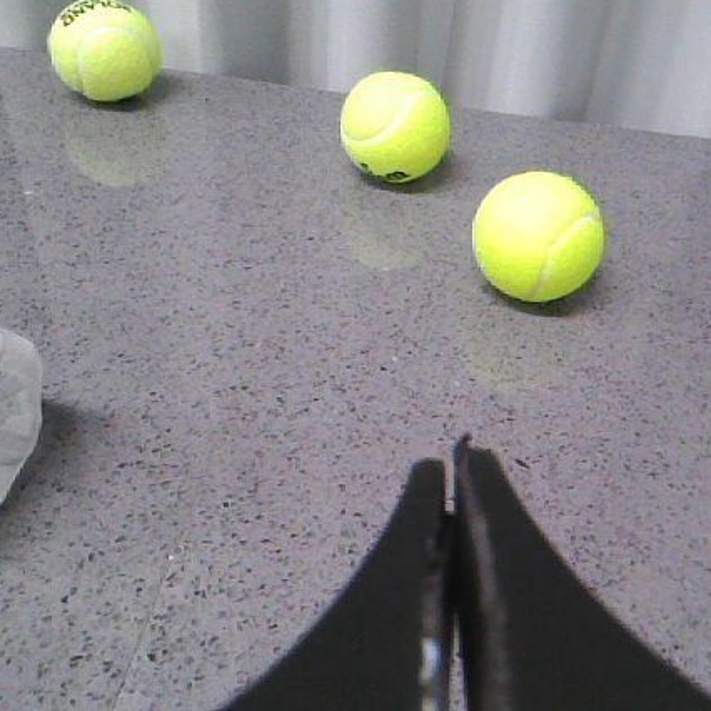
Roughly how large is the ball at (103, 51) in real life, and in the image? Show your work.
Physical size ≈ 6.2 cm
Edges: (83, 92), (126, 6)
Size in pixels = sqrt((126 - 83)^2 + (92 - 6)^2) = 96 px
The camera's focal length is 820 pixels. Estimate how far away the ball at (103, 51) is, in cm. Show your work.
Distance from the camera = focal length * physical size / size in pixels = 820 * 6.2 / 96 = 53.0 cm
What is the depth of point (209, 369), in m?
0.357
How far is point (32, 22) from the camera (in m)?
0.606
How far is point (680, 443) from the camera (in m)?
0.353
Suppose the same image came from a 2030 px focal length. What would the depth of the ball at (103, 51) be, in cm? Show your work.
Distance from the camera = focal length * physical size / size in pixels = 2030 * 6.2 / 96 = 131.1 cm
